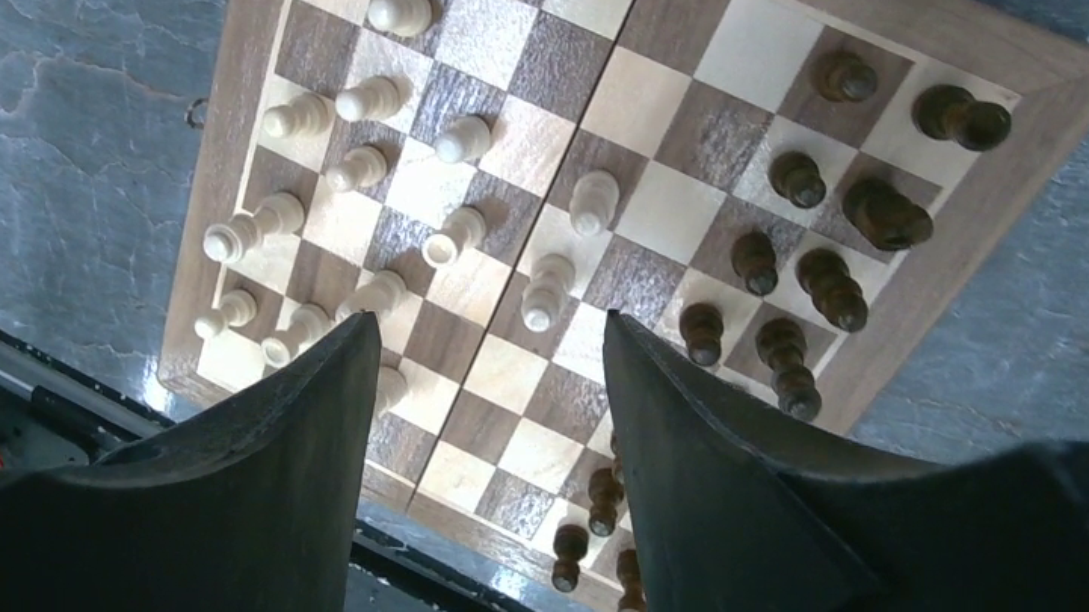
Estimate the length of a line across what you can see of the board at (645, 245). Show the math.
Physical size ≈ 28.4 cm
Opposite edges: (218, 72), (908, 352)
Apparent size = √((908 − 218)² + (352 − 72)²) = 745 px
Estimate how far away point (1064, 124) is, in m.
0.199
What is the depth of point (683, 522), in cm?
8.6
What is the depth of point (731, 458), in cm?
7.0
